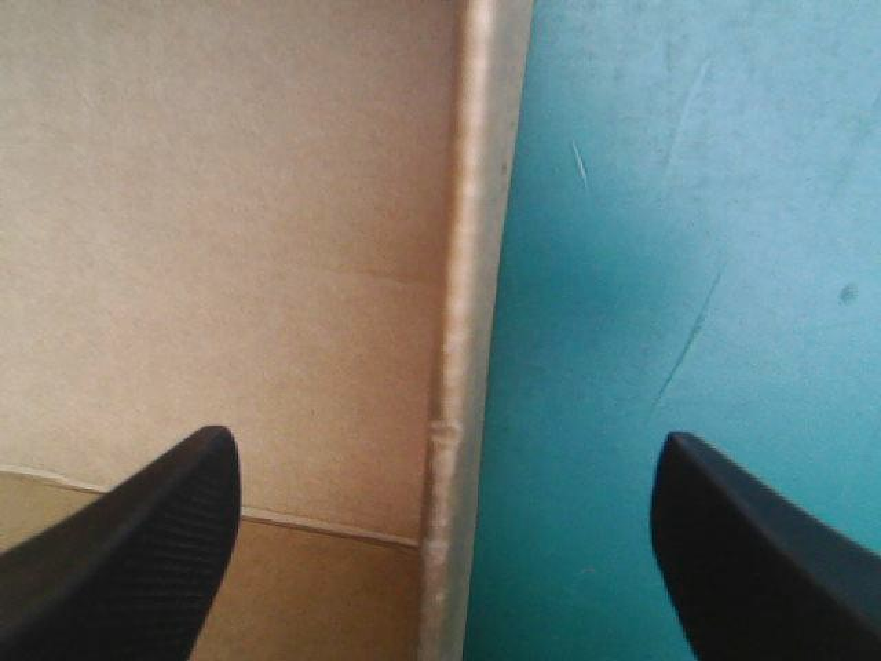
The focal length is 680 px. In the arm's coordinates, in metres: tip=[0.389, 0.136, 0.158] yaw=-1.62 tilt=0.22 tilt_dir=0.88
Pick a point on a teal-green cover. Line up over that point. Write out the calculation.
Teal-green cover: pixel (661, 207)
Spot straight below the gripper: (490, 355)
Error right in the image ~ 0.043 m
Error up in the image ~ 0.043 m
Image right, in the arm's axes = (cos(yaw), sin(yaw)) = (cos(-1.62), sin(-1.62)) = (-0.049, -0.999)
Image up, in the arm's axes = (-sin(yaw), cos(yaw)) = (0.999, -0.049)
Move = error right * image right + error up * image up = 0.043 * (-0.049, -0.999) + 0.043 * (0.999, -0.049) = (0.041, -0.045) m
Target = tip + move = (0.389, 0.136) + (0.041, -0.045) = (0.430, 0.091) m
Distance to move = sqrt(0.041**2 + (-0.045)**2) = 0.061 m
Lined up to begin with (within 0.02 m)? 0.061 >= 0.02, so no
